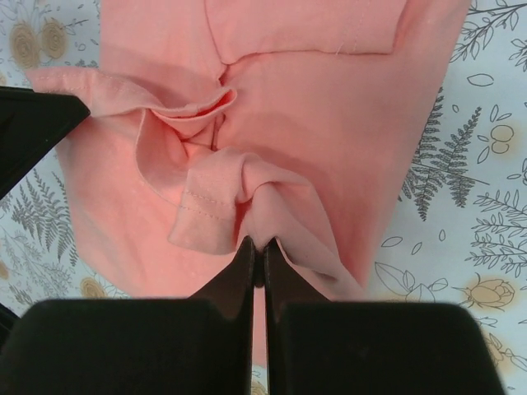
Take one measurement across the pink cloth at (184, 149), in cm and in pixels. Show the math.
Physical size ≈ 21.3 cm
Opposite edges: (58, 149), (413, 149)
Size in the image = 413 - 58 = 355 px
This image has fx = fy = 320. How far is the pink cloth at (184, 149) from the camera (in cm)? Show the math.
Depth = focal length × physical size / size in the image = 320 × 21.3 / 355 = 19.2 cm
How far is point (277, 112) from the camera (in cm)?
18.4
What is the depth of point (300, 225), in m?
0.140
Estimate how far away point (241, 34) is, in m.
0.182
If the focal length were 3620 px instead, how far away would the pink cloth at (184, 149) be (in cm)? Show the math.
Depth = focal length × physical size / size in the image = 3620 × 21.3 / 355 = 217.2 cm
